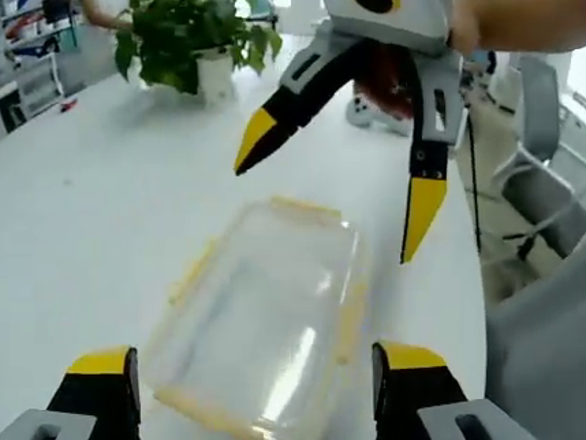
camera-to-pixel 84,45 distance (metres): 1.72
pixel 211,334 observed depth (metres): 0.23
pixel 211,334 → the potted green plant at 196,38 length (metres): 0.53
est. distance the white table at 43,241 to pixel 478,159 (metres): 2.59
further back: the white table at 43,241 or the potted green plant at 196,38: potted green plant
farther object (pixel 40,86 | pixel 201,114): pixel 40,86
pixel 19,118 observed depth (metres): 1.57
